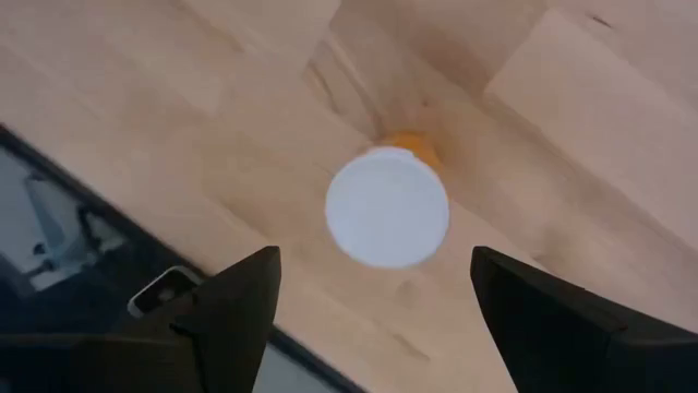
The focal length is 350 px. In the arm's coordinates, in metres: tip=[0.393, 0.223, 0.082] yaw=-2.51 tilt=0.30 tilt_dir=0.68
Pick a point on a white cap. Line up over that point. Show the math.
White cap: pixel (388, 207)
Spot straight below the gripper: (392, 230)
Error right in the picture ~ -0.002 m
Error up in the picture ~ 0.009 m
Picture right, in the arm's axes = (cos(yaw), sin(yaw)) = (cos(-2.51), sin(-2.51)) = (-0.807, -0.590)
Picture up, in the arm's axes = (-sin(yaw), cos(yaw)) = (0.590, -0.807)
Move = error right * picture right + error up * picture up = -0.002 * (-0.807, -0.590) + 0.009 * (0.590, -0.807) = (0.007, -0.006) m
Target = tip + move = (0.393, 0.223) + (0.007, -0.006) = (0.400, 0.217) m
Distance to move = sqrt(0.007**2 + (-0.006)**2) = 0.009 m
Lined up already (within 0.02 m)? 0.009 < 0.02, so yes
